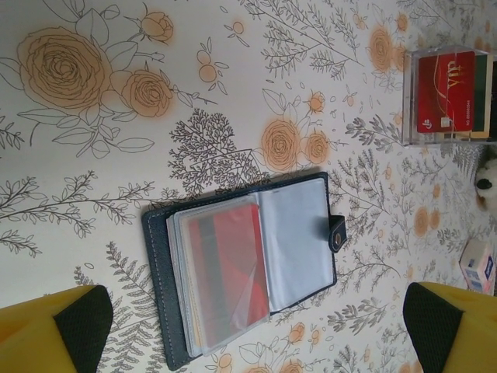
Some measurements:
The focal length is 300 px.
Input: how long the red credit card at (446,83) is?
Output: It's 8.5 centimeters long.
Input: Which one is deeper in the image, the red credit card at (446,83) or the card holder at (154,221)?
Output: The red credit card lies farther out.
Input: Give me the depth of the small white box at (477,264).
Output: Around 46.1 centimeters.
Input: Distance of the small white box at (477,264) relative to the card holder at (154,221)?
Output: Approximately 50.4 centimeters.
